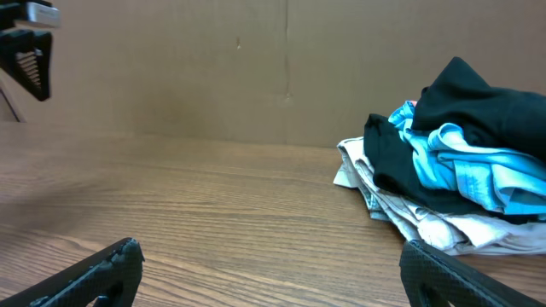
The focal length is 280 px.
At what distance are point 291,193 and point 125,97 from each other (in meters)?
0.510

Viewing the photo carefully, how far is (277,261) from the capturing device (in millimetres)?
334

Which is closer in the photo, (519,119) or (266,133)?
(519,119)

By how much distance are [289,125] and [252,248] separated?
337 mm

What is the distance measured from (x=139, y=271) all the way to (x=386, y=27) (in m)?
0.543

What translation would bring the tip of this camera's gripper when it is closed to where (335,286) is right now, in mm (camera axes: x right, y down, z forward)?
(71, 112, 205)

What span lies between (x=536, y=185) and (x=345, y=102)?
1.147 ft

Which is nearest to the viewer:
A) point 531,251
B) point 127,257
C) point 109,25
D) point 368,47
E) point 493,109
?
point 127,257

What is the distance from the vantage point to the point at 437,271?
0.075 meters

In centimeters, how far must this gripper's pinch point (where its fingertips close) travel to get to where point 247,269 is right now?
25.3

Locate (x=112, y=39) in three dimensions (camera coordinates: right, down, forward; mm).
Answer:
(-364, -259, 631)

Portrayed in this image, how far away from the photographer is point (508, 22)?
0.454m

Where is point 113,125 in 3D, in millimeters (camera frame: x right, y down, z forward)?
(-429, -73, 754)

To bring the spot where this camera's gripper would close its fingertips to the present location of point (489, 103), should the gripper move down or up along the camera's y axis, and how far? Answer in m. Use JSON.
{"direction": "up", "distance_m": 0.090}

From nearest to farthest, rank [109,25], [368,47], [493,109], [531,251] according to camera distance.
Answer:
[493,109] → [531,251] → [368,47] → [109,25]

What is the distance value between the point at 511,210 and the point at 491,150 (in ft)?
0.215

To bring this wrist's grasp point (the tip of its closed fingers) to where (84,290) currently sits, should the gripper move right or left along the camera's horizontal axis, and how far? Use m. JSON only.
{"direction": "left", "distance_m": 0.046}

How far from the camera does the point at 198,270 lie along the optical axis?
1.061 ft

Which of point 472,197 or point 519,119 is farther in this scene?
point 472,197

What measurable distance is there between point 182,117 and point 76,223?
34.7 centimetres

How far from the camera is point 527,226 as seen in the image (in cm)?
31.6

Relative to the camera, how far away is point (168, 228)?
0.392 m

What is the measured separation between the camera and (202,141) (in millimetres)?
681

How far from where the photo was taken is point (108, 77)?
0.682 m

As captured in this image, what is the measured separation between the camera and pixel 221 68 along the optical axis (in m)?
0.602

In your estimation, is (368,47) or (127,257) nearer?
(127,257)

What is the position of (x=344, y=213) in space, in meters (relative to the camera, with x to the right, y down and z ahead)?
(0.110, 0.092, 0.414)
